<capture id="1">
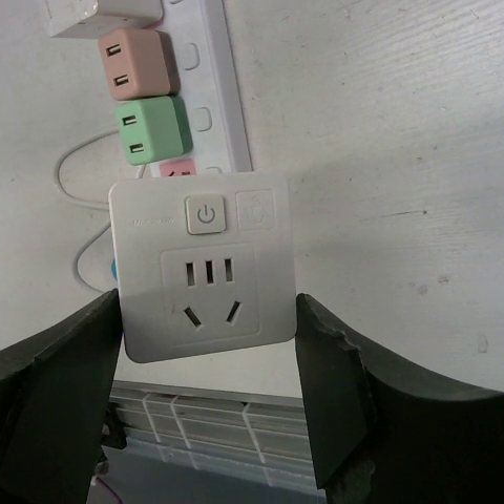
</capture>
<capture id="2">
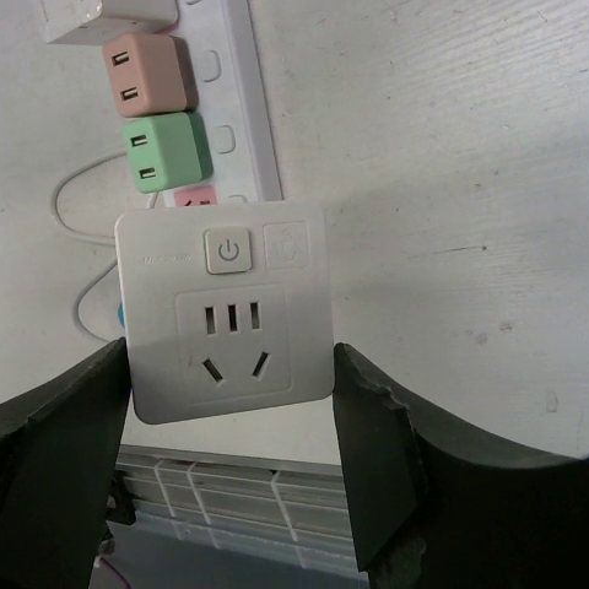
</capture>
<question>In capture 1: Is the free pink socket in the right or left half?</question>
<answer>Left</answer>
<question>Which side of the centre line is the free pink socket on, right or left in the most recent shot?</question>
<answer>Left</answer>
